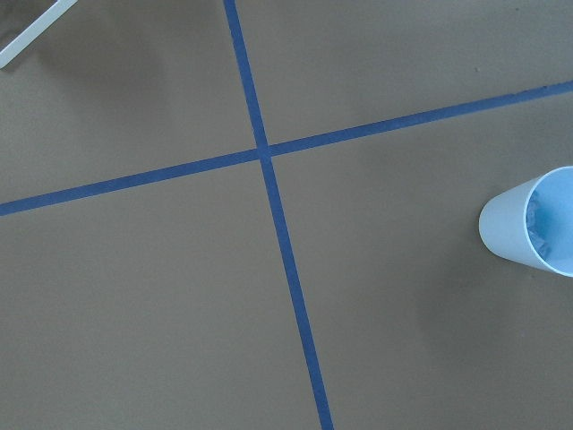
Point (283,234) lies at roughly 358 millimeters from the camera.
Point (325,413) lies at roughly 351 millimeters from the camera.
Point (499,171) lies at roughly 372 millimeters from the camera.
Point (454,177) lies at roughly 369 millimeters from the camera.
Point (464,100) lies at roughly 374 millimeters from the camera.
